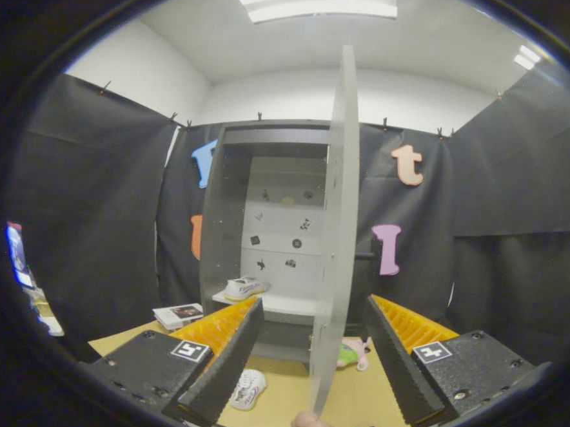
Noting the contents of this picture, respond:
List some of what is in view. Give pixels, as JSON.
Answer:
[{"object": "bench", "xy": [287, 396]}]

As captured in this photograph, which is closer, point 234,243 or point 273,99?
point 234,243

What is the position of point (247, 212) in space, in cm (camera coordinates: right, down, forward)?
(-15.8, -0.3, 87.6)

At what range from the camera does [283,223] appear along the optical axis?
843 millimetres

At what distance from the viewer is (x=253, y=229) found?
0.863m

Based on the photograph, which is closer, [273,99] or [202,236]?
[202,236]

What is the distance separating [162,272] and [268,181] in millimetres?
963

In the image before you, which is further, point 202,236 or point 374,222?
point 374,222

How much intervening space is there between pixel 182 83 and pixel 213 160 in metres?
1.586

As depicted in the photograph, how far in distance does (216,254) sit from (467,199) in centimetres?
115.0

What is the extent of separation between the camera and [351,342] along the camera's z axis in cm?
68.1

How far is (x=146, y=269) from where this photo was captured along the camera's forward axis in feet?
3.317

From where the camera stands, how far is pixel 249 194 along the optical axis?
0.883 metres

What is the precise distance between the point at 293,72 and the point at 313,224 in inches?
65.19

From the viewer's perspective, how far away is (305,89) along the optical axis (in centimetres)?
137.1

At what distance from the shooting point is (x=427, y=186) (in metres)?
0.882

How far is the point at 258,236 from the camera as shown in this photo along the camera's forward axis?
0.856 m

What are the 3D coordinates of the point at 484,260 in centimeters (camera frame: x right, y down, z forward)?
(89.4, 24.7, 58.1)
